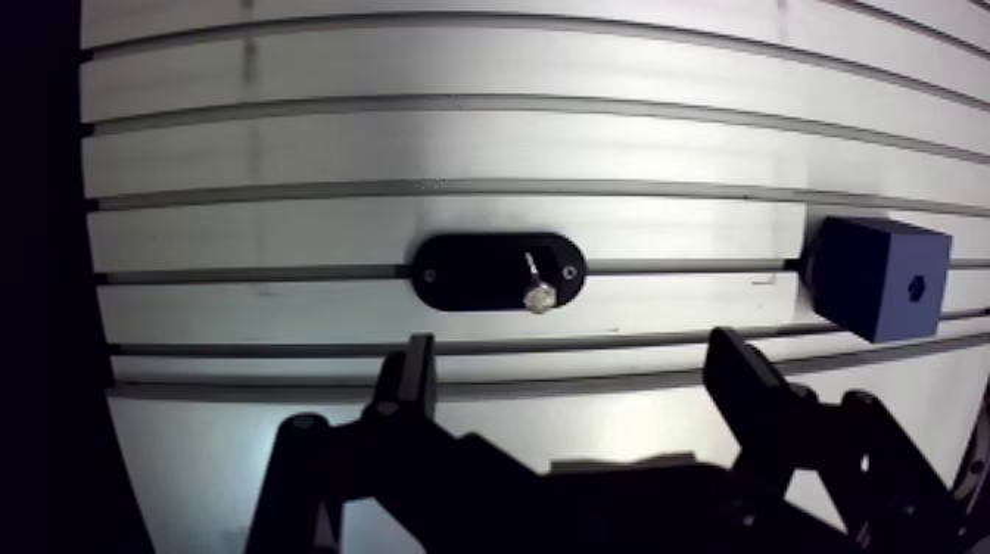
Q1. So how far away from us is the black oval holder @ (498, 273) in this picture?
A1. 32.9cm.

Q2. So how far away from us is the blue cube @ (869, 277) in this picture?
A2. 30.5cm.

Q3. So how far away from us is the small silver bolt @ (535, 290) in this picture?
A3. 29.3cm.

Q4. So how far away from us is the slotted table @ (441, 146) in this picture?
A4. 31.9cm.

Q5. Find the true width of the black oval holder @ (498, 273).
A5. 4.5cm.

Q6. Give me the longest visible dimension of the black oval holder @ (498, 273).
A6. 10.8cm.

